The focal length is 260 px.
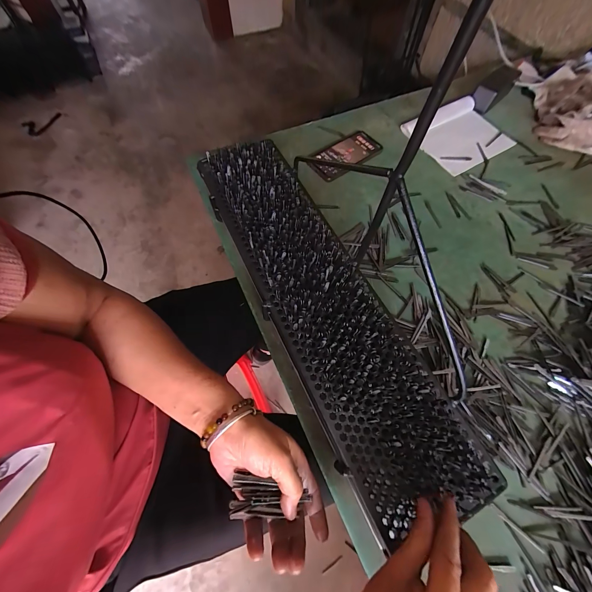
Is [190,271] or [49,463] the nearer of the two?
[49,463]

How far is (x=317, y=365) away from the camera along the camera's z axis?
32.1cm

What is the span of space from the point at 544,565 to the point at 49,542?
483 mm

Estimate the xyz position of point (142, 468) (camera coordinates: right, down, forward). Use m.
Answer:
(-0.174, 0.195, 0.300)

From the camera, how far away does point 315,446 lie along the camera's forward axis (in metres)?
0.347

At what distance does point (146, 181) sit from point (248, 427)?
1710mm

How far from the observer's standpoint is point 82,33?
6.003 feet

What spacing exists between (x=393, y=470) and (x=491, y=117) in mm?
818

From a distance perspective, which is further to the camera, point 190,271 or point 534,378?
point 190,271

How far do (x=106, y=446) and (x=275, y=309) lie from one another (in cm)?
21.7

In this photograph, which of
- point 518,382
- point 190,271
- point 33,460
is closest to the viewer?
point 33,460

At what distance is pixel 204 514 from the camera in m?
0.348

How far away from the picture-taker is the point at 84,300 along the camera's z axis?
27.0 centimetres

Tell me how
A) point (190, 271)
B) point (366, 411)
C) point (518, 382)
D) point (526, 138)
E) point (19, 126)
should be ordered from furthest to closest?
point (19, 126)
point (190, 271)
point (526, 138)
point (518, 382)
point (366, 411)

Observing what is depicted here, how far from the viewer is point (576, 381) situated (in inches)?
14.58

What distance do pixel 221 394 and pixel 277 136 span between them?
0.554 m

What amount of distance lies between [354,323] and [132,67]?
2.812 meters

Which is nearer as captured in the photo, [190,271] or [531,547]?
[531,547]

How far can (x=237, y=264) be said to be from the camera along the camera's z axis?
0.442 metres

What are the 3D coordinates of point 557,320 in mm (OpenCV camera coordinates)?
(421, 39, 426)

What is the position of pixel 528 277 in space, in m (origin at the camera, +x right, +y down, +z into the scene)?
(0.403, -0.032, 0.460)

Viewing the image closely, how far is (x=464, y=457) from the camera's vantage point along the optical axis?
0.906ft

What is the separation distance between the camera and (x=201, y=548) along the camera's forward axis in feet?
1.155
